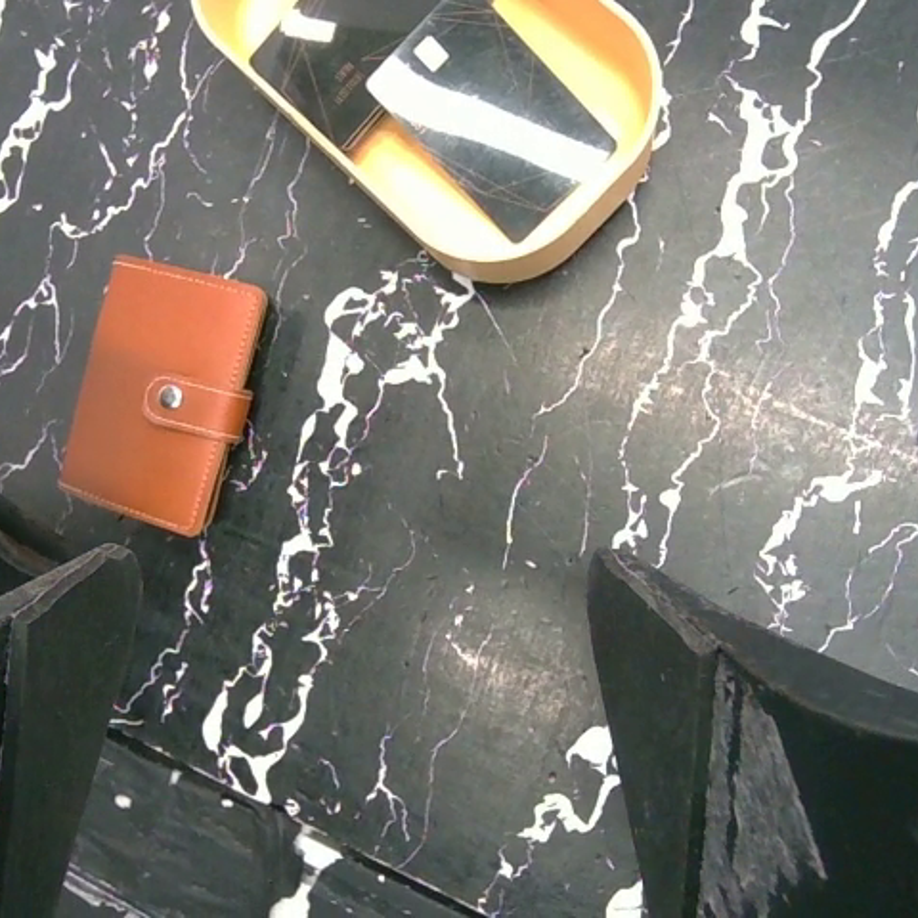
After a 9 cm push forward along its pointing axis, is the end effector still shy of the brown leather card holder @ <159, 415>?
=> Yes.
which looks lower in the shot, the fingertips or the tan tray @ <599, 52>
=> The fingertips.
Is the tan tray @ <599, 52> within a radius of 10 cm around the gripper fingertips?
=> No.
